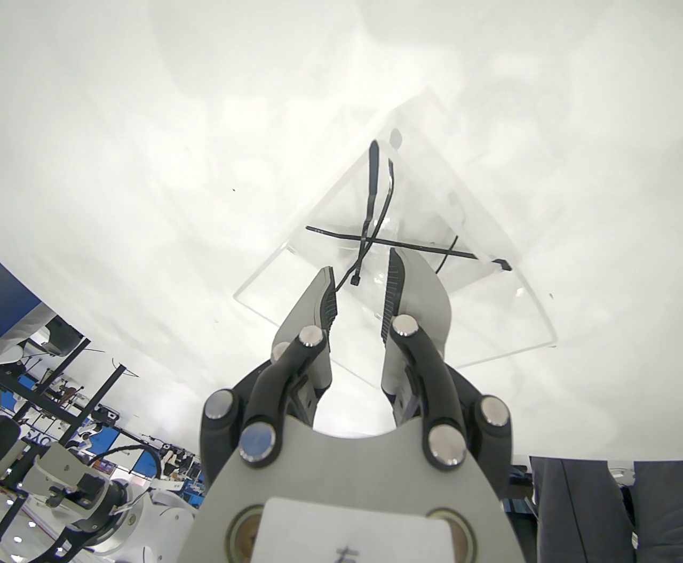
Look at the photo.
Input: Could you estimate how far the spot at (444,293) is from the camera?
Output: 9.7 centimetres
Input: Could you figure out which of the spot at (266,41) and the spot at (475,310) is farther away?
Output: the spot at (475,310)
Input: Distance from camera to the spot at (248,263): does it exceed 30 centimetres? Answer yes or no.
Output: no
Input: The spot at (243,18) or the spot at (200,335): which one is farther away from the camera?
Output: the spot at (200,335)
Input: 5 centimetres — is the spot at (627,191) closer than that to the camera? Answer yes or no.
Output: no
